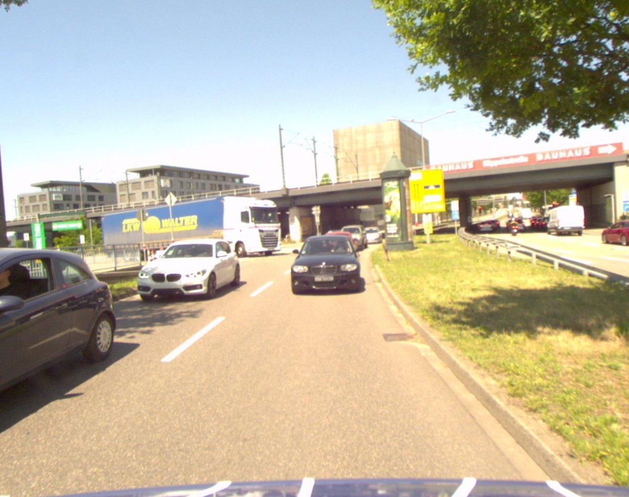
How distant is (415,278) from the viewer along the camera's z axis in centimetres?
1336

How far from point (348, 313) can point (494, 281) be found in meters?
5.41

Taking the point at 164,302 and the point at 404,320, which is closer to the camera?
the point at 404,320

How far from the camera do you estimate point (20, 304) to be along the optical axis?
492 centimetres

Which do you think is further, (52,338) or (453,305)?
(453,305)

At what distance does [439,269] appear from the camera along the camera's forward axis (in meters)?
16.7

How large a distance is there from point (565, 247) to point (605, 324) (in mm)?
23625

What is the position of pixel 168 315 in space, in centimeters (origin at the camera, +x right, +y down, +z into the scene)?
(-305, 140, 995)

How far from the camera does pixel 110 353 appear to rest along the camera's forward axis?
6197mm

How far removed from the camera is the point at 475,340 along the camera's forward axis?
637 cm

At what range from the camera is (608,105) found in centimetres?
688

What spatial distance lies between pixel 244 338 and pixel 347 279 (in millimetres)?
4437

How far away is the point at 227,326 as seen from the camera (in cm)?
861

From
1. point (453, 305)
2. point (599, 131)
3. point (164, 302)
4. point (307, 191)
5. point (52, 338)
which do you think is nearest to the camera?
point (52, 338)

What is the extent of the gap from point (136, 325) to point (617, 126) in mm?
9032

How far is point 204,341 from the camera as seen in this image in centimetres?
751

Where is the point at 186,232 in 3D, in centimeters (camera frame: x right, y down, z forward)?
(-906, -117, 3355)

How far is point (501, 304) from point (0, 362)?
8145 mm

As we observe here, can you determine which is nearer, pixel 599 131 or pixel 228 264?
pixel 599 131

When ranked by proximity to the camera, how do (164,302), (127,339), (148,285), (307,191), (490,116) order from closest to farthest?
(490,116) < (127,339) < (148,285) < (164,302) < (307,191)

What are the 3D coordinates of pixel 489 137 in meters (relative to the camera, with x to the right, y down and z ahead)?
(2.83, -1.80, 7.72)

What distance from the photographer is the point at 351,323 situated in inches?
340

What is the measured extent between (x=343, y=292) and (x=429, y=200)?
76.2 feet
